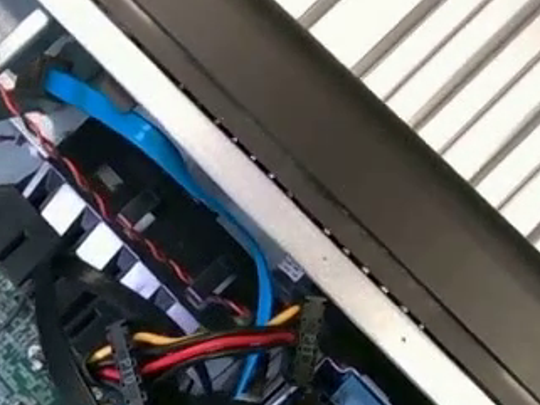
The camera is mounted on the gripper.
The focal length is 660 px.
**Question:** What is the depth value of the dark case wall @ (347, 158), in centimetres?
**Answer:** 17.5 centimetres

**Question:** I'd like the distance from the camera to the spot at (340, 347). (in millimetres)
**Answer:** 184 millimetres

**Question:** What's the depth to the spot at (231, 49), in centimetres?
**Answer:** 18.0 centimetres

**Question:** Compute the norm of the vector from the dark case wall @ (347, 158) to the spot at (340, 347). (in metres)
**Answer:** 0.052 metres

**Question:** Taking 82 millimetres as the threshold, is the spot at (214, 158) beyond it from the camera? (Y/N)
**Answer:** Y

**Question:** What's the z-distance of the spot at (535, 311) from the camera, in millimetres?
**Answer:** 170 millimetres

